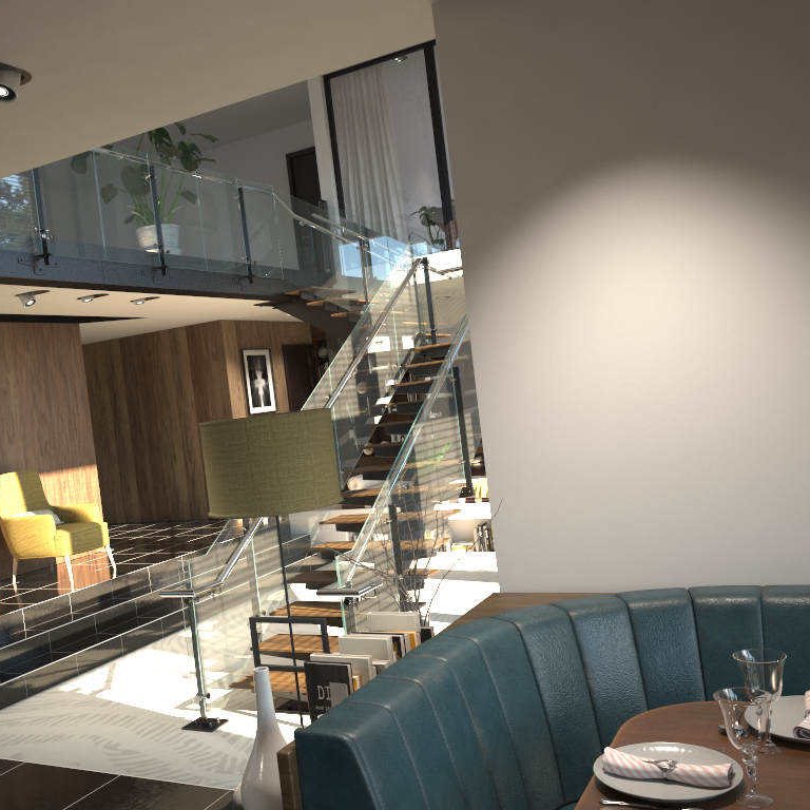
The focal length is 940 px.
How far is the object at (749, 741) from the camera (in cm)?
169.0
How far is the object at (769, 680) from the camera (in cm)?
190.0
